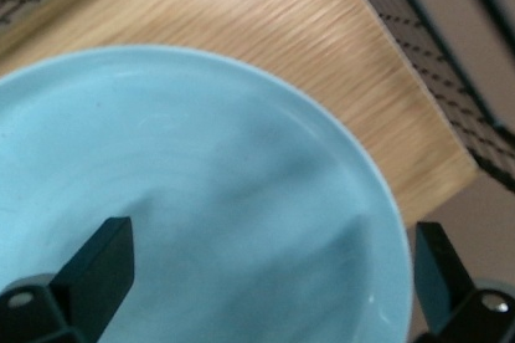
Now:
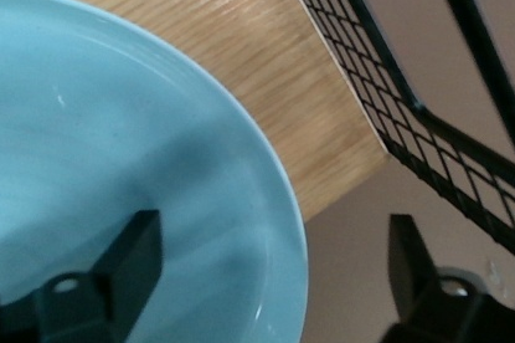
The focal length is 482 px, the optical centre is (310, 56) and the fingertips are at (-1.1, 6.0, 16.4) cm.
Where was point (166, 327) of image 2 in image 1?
[290, 314]
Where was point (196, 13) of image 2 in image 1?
[305, 55]
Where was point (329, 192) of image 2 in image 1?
[426, 203]
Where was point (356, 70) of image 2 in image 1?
[443, 95]
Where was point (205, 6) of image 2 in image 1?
[312, 49]
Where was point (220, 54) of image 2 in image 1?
[326, 87]
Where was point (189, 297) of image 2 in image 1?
[308, 287]
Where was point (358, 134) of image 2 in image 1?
[448, 151]
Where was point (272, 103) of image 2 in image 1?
[372, 126]
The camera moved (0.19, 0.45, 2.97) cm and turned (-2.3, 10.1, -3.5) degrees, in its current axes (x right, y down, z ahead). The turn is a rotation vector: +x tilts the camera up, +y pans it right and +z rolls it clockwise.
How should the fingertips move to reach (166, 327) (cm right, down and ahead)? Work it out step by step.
Match in image 1: (290, 314)
Lens distortion: small
Corrected for the turn = (290, 314) rotated by (2.3, -10.1, 3.5) degrees = (189, 292)
Parallax in y = 292 − 327 = -35 px
Pixels from centre = 292 − 56 = 236 px
Depth = (focal length × move down − pixels from centre × move ahead) / parallax = (482 × 0.45 − 236 × 2.97) / (-35) = (216.9 − 700.92) / (-35) = -484.02 / (-35) = 13.8 cm
Right of the camera = (x − centre x) × depth / focal length = (166 − 310) × 13.8 / 482 = -4.1 cm
Down from the camera = (y − centre y) × depth / focal length = (327 − 56) × 13.8 / 482 = 7.8 cm
From the fingertips = (right, down, depth) − fingertips = (-4.1, 7.8, 13.8) − (-1.1, 6.0, 16.4) = (-3.0, 1.8, -2.6) cm
Between the fingers? maybe
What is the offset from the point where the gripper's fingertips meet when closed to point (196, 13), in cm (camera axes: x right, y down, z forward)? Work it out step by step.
Match in image 1: (305, 55)
Lens distortion: small
Corrected for the turn = (305, 55) rotated by (2.3, -10.1, 3.5) degrees = (220, 32)
Parallax in x = 220 − 196 = 24 px
Pixels from centre = 220 − 310 = -90 px
Depth = (focal length × move right − pixels from centre × move ahead) / parallax = (482 × 0.19 − (-90) × 2.97) / 24 = (91.58 − (-267.3)) / 24 = 358.88 / 24 = 15.0 cm
Right of the camera = (x − centre x) × depth / focal length = (196 − 310) × 15.0 / 482 = -3.5 cm
Down from the camera = (y − centre y) × depth / focal length = (13 − 56) × 15.0 / 482 = -1.3 cm
From the fingertips = (right, down, depth) − fingertips = (-3.5, -1.3, 15.0) − (-1.1, 6.0, 16.4) = (-2.4, -7.3, -1.4) cm
Between the fingers? no
